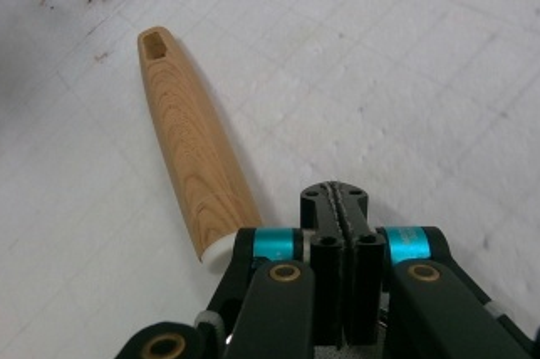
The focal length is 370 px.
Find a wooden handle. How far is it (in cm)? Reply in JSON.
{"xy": [218, 207], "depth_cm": 11.6}
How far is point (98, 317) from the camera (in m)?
0.129
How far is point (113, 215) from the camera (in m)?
0.144
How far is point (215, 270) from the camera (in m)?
0.117
